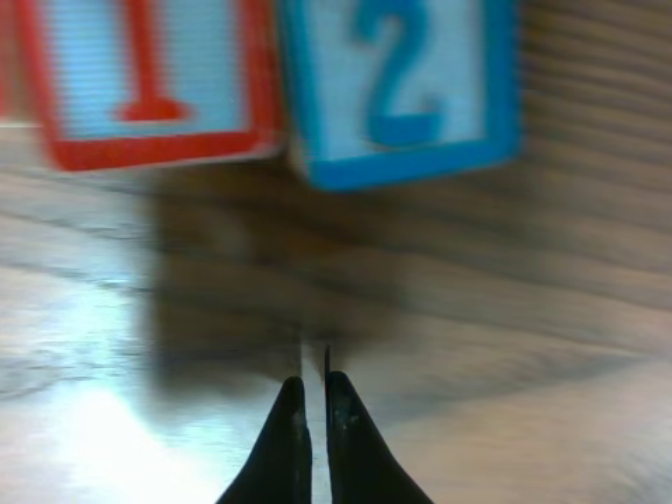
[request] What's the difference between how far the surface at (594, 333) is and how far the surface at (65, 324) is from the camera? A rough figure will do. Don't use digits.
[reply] two centimetres
